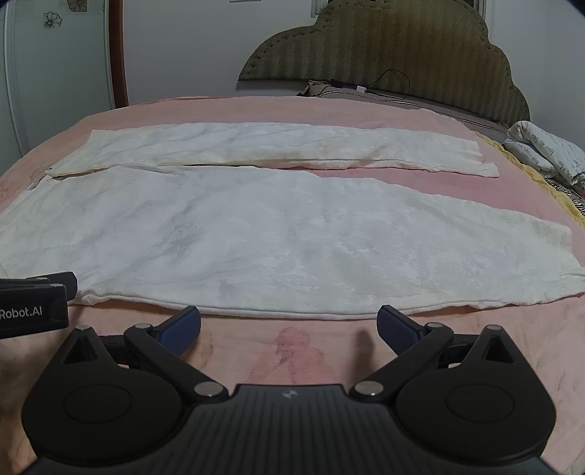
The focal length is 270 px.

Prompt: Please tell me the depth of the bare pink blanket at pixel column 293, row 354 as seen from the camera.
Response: 6.2 inches.

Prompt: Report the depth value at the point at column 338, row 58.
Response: 49.0 inches.

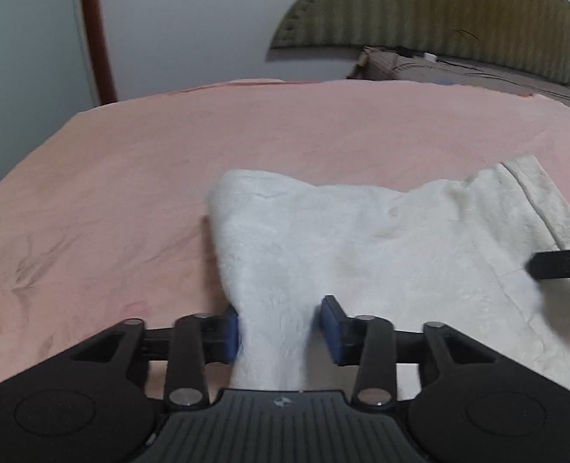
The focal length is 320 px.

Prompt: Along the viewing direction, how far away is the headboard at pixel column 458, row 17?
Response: 43.6 inches.

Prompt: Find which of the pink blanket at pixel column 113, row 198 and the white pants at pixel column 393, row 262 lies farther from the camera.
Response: The pink blanket.

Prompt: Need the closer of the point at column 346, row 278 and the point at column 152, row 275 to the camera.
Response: The point at column 346, row 278.

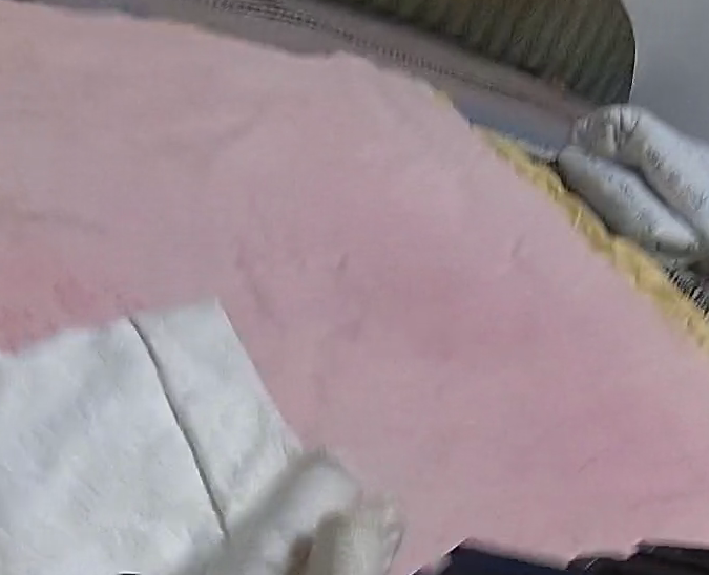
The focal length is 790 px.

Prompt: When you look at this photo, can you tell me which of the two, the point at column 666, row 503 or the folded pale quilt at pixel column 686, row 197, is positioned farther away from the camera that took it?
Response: The folded pale quilt at pixel column 686, row 197.

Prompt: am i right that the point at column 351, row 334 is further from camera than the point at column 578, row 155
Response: No.

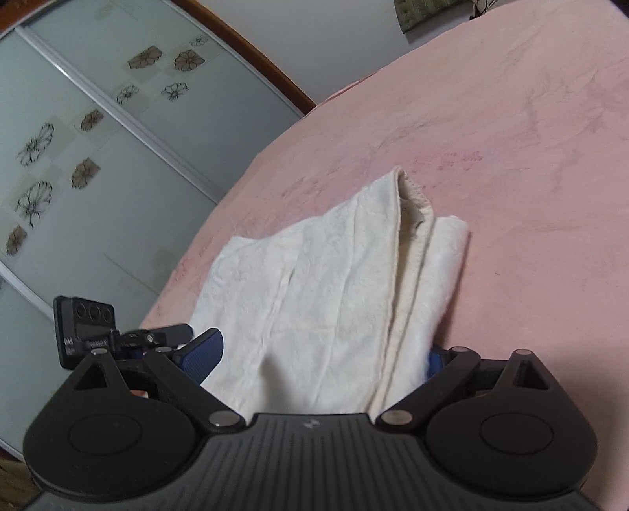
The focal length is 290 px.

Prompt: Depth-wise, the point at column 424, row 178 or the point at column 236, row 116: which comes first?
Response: The point at column 424, row 178.

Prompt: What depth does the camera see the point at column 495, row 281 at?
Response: 4.3 inches.

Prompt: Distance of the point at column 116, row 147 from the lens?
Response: 36.3 inches.

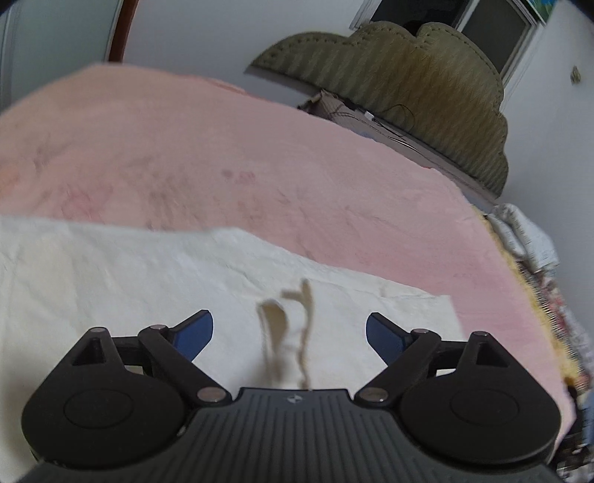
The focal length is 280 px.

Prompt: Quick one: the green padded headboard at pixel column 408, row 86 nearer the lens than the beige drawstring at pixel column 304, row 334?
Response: No.

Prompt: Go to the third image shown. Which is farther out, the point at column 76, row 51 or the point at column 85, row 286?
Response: The point at column 76, row 51.

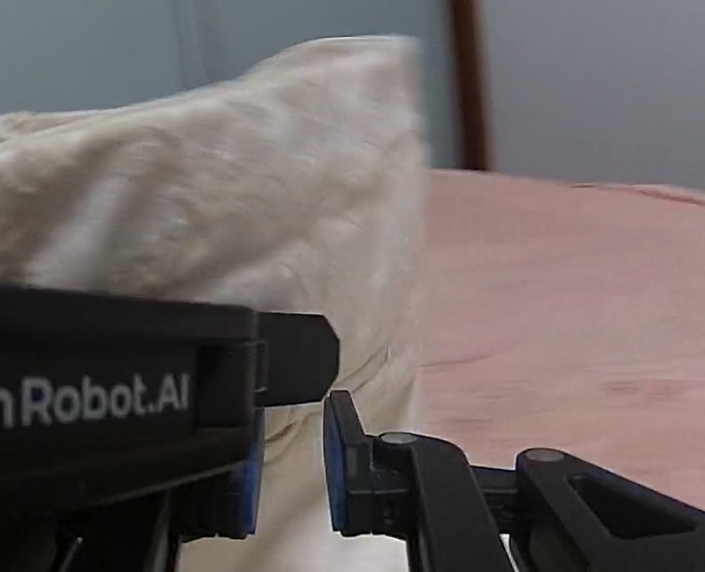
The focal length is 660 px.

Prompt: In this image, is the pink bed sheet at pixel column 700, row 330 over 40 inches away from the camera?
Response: No.

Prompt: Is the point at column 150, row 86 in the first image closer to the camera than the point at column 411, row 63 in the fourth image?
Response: No.

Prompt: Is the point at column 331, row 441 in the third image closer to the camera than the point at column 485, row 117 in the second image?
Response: Yes.

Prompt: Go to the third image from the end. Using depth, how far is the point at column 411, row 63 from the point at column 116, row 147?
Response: 44.5 inches.

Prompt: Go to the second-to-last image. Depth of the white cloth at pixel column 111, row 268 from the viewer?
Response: 7.1 inches.

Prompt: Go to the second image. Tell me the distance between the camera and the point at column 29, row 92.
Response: 29.3 inches.

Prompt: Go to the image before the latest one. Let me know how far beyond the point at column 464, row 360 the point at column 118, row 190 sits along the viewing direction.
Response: 7.2 inches.

